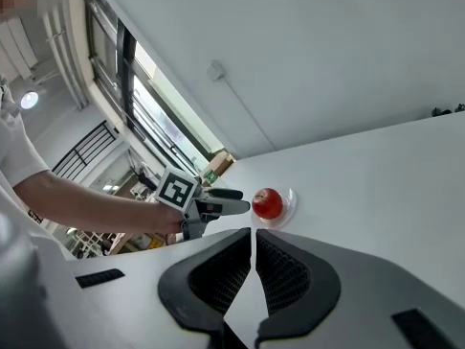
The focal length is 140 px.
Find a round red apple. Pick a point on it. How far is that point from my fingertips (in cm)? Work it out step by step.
Where the fingertips would meet: at (245, 224), depth ≈ 10.7 cm
Round red apple: at (266, 201), depth ≈ 34.8 cm
Ahead = object depth - fingertip depth = 34.8 - 10.7 = 24.1 cm
Right of the fingertips ≈ 3.7 cm
Down from the fingertips ≈ 6.0 cm
Straight-line distance = √(ahead² + right² + down²) = √(24.1² + 3.7² + 6.0²) = 25.1 cm
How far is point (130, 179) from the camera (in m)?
3.334
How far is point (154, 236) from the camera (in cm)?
91.8
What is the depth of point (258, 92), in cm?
63.3
